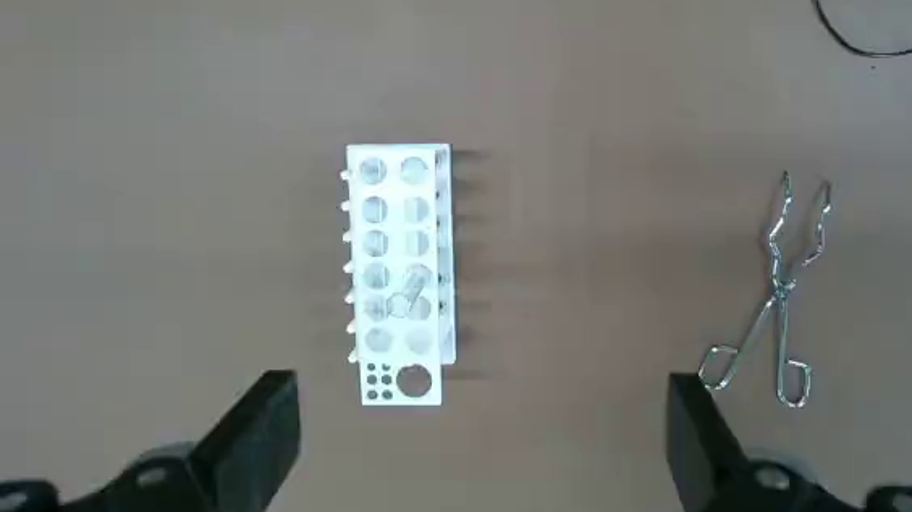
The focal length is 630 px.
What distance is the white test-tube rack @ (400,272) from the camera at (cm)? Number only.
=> 52.8
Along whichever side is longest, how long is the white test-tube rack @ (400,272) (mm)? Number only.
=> 226
